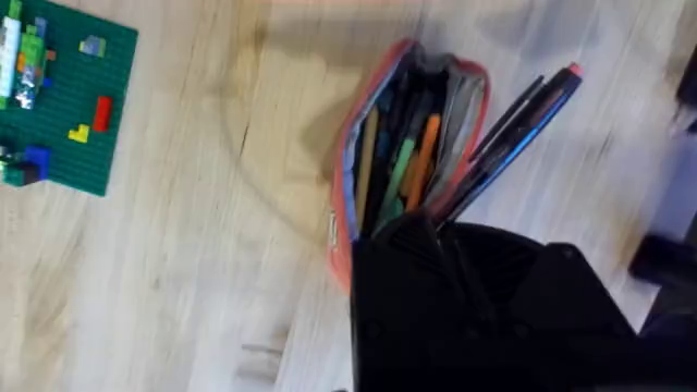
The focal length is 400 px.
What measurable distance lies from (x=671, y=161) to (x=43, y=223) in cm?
62.4

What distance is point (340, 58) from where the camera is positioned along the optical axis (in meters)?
0.36

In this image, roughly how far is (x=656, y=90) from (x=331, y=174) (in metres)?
0.32

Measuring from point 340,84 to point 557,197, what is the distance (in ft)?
0.79

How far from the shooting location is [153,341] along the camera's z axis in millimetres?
425

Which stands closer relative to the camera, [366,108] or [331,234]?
[366,108]

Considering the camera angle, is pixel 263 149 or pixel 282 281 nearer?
pixel 263 149

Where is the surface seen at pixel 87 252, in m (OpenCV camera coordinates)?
(-0.263, 0.053, 0.405)

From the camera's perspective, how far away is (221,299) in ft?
1.36

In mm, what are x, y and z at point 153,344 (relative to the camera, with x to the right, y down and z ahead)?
(-206, 155, 425)

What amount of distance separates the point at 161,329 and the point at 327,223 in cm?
21.2

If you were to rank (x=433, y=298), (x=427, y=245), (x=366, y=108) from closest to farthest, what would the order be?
(x=433, y=298)
(x=427, y=245)
(x=366, y=108)

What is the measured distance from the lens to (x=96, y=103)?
37.1cm

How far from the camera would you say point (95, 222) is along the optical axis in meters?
0.40

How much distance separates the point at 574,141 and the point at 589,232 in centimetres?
9.5

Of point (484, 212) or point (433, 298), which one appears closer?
point (433, 298)

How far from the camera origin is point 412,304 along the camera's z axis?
0.424ft

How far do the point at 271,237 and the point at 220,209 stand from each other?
0.06 meters

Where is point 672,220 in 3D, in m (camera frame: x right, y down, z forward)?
(0.329, 0.020, 0.399)

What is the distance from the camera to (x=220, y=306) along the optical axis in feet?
1.37

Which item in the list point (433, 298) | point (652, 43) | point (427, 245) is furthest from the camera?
point (652, 43)

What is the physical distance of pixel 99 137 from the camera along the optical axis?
37.8 centimetres

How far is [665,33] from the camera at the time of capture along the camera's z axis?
36.1 cm
